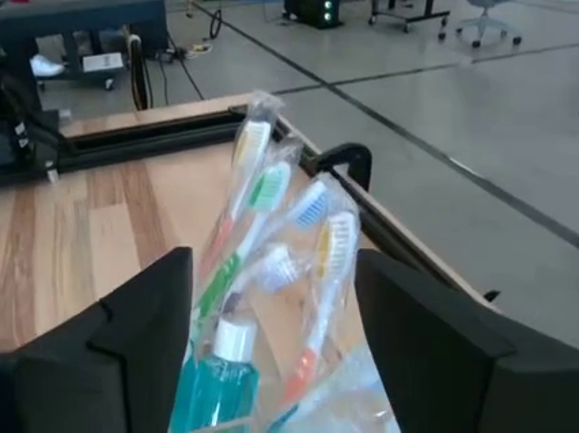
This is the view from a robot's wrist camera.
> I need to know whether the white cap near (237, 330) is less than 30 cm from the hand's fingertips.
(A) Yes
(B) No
(A)
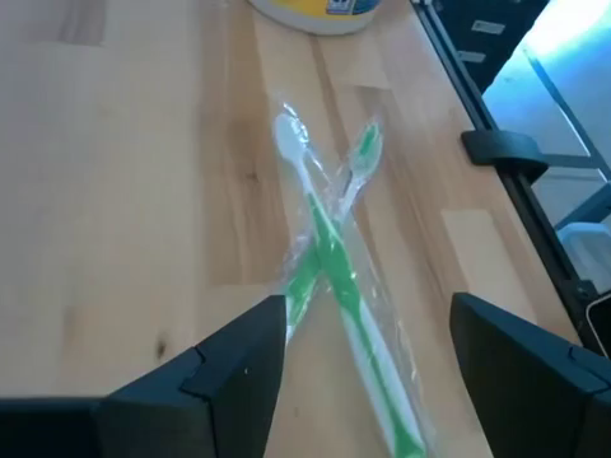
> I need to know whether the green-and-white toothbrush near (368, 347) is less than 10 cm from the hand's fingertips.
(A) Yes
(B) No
(A)
